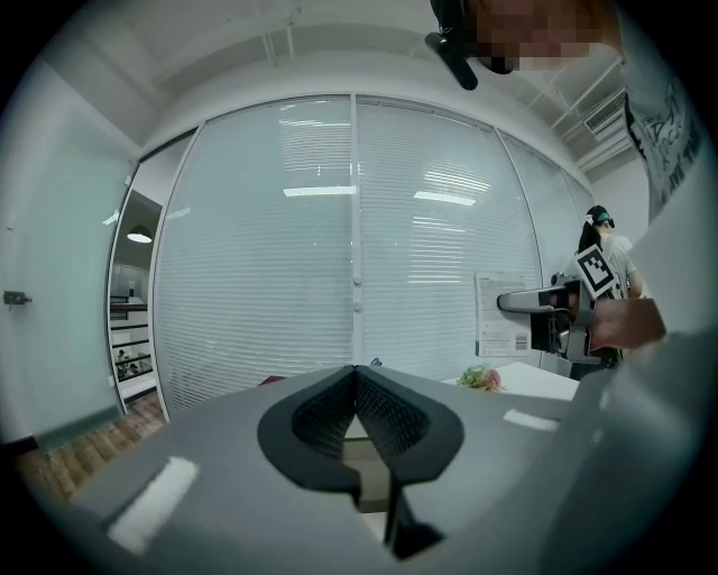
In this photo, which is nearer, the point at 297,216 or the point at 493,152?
the point at 297,216

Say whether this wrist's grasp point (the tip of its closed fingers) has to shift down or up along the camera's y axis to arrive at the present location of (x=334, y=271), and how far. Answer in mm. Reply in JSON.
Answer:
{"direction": "up", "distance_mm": 105}

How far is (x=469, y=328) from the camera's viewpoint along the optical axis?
68.6 centimetres

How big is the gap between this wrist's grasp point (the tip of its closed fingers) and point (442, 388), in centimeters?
5.4

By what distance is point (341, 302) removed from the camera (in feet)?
2.177

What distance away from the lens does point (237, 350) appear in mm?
617

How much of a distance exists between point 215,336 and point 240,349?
0.464ft

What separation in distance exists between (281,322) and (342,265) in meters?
0.342

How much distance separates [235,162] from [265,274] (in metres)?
0.692

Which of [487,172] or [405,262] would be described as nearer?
[405,262]

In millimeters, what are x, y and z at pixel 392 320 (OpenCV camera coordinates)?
(146, 149, 669)

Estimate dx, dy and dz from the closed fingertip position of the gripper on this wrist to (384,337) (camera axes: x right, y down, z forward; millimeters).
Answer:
(106, 164, 552)

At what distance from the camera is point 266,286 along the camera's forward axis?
2.132 ft

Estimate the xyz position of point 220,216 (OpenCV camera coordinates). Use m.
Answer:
(-0.659, -0.330, 0.660)

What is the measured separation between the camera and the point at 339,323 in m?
0.657

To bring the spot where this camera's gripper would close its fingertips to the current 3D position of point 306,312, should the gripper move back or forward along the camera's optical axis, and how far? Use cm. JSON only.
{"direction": "forward", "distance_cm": 54.2}

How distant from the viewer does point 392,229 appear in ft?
2.300

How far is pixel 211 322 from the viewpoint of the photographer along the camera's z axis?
0.618 m

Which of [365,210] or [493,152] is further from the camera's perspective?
[493,152]

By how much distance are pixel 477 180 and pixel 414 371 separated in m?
1.079

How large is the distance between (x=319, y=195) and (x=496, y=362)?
118.1cm

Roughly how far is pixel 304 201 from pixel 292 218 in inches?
3.74

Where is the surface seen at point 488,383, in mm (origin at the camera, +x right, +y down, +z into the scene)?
(445, 335, 434)

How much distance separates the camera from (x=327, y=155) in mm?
718

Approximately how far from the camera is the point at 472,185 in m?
0.756
